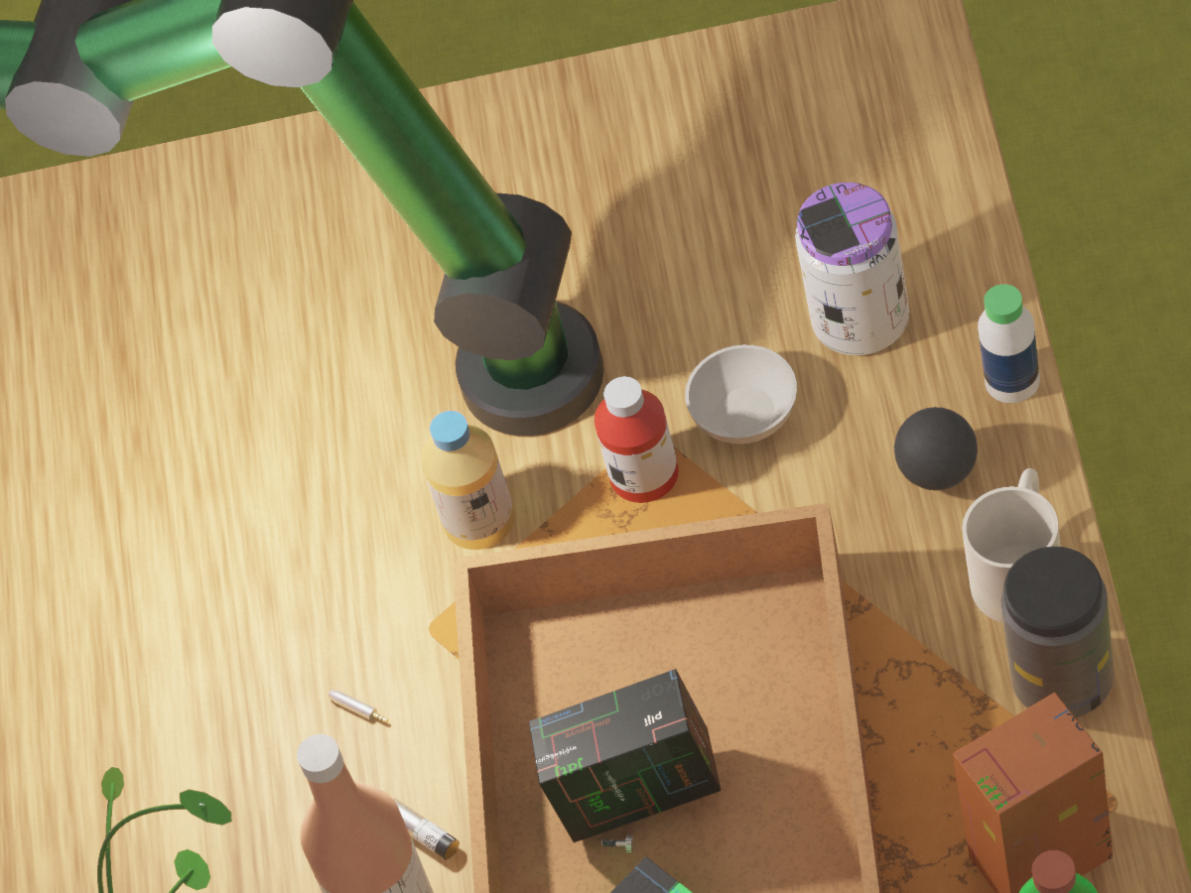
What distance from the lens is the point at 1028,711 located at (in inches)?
111.59

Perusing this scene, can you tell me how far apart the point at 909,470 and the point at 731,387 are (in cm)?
19.2

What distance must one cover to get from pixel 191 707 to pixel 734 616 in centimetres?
44.3

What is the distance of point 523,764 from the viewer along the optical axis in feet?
10.041

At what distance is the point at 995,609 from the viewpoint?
3.056m

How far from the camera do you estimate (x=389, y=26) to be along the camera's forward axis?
4.393 metres

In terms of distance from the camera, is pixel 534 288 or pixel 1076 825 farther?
pixel 534 288

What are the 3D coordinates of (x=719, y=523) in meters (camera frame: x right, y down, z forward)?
(0.097, 0.060, 3.071)

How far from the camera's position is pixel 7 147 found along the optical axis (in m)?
4.381

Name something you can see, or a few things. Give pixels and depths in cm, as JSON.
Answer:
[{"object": "box", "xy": [1033, 795], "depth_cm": 279.8}]

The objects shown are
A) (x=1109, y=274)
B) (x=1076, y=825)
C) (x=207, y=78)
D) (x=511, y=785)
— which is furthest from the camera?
(x=207, y=78)

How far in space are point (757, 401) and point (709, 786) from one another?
384 millimetres

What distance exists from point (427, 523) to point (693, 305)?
11.68 inches

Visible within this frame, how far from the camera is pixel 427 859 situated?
9.945 feet

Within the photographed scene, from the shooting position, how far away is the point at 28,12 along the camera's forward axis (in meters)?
4.489

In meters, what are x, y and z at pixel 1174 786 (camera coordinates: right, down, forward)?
(0.550, 0.323, 3.713)

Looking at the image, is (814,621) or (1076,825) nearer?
(1076,825)

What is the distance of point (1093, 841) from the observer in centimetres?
290.3
